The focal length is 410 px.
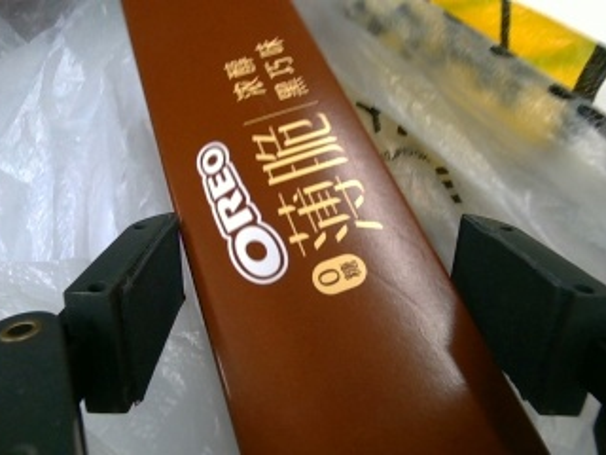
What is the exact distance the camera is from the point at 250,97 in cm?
11.3

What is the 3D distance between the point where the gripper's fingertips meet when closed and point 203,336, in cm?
4.2

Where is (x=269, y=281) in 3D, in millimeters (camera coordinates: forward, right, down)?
(88, -7, 12)

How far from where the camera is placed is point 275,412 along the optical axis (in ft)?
0.256

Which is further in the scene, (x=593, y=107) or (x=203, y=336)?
(x=593, y=107)

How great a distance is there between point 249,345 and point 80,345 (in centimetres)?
3.1

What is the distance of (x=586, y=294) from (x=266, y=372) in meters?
0.057

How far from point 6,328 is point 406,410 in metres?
0.070

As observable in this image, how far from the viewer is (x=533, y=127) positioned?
6.73 inches

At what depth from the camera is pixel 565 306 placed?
2.75 inches

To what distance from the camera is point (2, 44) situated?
0.192m

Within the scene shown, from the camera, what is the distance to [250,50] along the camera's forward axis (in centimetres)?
12.6

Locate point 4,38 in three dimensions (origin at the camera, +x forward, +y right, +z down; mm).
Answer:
(193, -146, -93)

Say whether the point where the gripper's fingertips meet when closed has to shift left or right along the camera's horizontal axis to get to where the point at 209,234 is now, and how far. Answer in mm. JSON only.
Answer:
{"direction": "left", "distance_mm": 24}

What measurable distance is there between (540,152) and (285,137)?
0.116 m

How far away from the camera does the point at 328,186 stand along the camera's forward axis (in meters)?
0.096

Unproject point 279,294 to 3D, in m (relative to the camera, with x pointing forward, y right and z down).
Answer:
(0.087, -0.005, 0.014)

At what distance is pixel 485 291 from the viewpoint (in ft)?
0.289

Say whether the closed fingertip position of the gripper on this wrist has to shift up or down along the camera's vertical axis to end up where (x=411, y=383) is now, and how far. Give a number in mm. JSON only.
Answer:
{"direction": "down", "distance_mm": 23}

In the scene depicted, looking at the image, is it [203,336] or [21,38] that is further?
[21,38]

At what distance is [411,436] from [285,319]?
0.104 ft

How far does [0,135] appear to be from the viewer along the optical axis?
0.170 metres

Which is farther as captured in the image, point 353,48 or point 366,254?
point 353,48

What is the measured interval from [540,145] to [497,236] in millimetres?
104

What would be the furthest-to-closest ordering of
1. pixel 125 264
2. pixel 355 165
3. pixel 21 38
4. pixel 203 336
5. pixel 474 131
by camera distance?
pixel 21 38 → pixel 474 131 → pixel 203 336 → pixel 355 165 → pixel 125 264

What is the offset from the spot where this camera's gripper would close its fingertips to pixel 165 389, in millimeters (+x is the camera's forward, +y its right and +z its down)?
(15, -46, 45)

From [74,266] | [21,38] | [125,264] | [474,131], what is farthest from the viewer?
[21,38]
